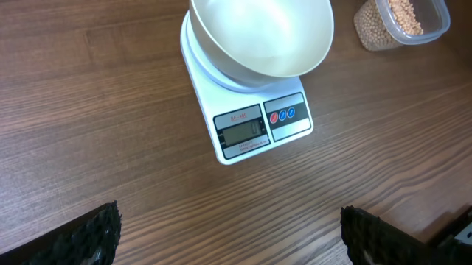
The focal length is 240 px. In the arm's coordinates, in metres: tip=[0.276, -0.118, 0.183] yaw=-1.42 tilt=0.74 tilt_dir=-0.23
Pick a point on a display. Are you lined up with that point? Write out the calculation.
Display: pixel (243, 132)
Spot straight below the gripper: (180, 196)
Error right in the image ≈ 0.072 m
Error up in the image ≈ 0.078 m
Image right, in the arm's axes = (cos(yaw), sin(yaw)) = (cos(-1.42), sin(-1.42)) = (0.150, -0.989)
Image up, in the arm's axes = (-sin(yaw), cos(yaw)) = (0.989, 0.150)
Move = error right × image right + error up × image up = 0.072 × (0.150, -0.989) + 0.078 × (0.989, 0.150) = (0.088, -0.060) m
New position = tip + move = (0.276, -0.118) + (0.088, -0.060) = (0.364, -0.178) m
Distance to move = √(0.088² + (-0.060)²) = 0.107 m
Lined up (within 0.02 m)? 0.107 ≥ 0.02, so no
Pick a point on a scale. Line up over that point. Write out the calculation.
Scale: pixel (259, 120)
Spot straight below the gripper: (180, 196)
Error right in the image ≈ 0.094 m
Error up in the image ≈ 0.096 m
Image right, in the arm's axes = (cos(yaw), sin(yaw)) = (cos(-1.42), sin(-1.42)) = (0.150, -0.989)
Image up, in the arm's axes = (-sin(yaw), cos(yaw)) = (0.989, 0.150)
Move = error right × image right + error up × image up = 0.094 × (0.150, -0.989) + 0.096 × (0.989, 0.150) = (0.109, -0.079) m
New position = tip + move = (0.276, -0.118) + (0.109, -0.079) = (0.385, -0.197) m
Distance to move = √(0.109² + (-0.079)²) = 0.135 m
Lined up to begin with (within 0.02 m)? 0.135 ≥ 0.02, so no
